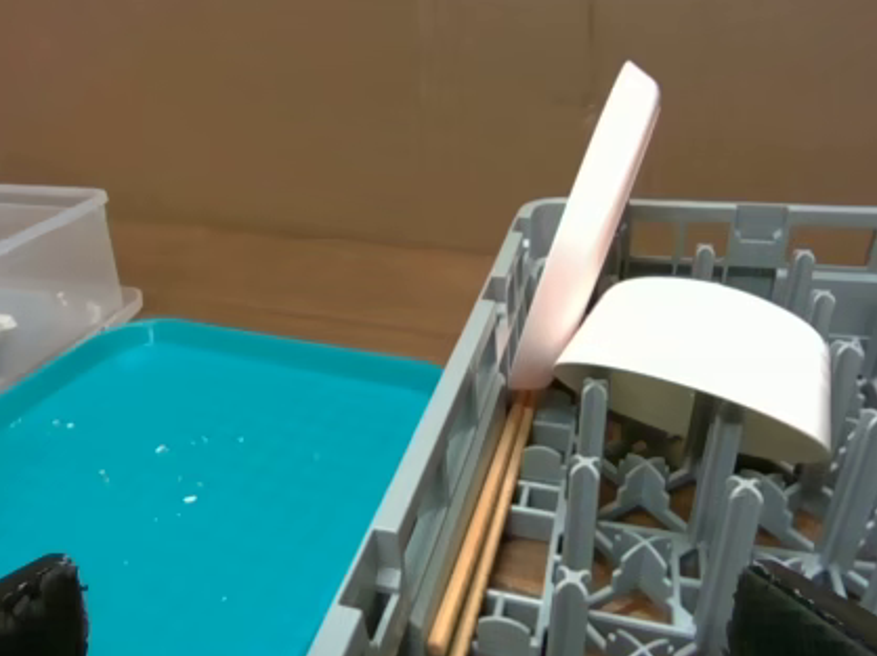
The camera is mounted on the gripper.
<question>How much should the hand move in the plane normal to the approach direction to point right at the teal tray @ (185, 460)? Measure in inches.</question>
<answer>5.1 left, 6.1 down</answer>
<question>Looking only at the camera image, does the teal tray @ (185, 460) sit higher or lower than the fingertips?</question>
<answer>higher</answer>
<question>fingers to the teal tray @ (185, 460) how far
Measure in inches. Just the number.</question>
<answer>13.1</answer>
